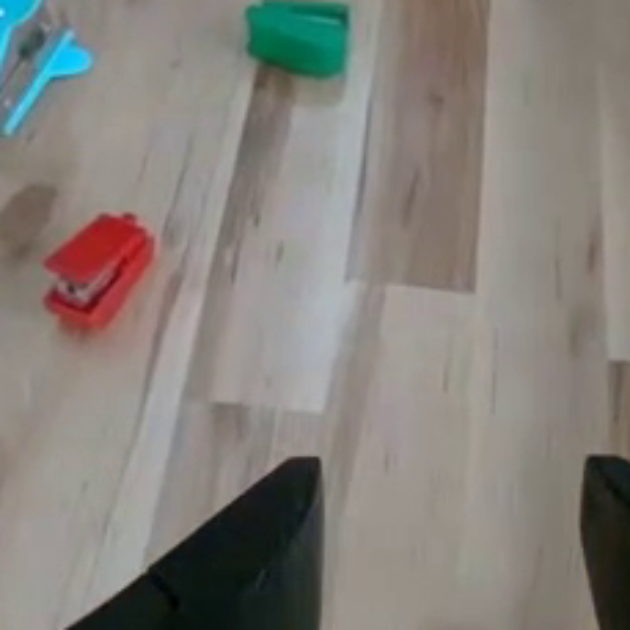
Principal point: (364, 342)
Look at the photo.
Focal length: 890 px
I need the 3D location of the red stapler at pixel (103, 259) in the camera's coordinate frame (x right, y up, z backward). What is it in cm? (-8.4, 2.5, -27.1)
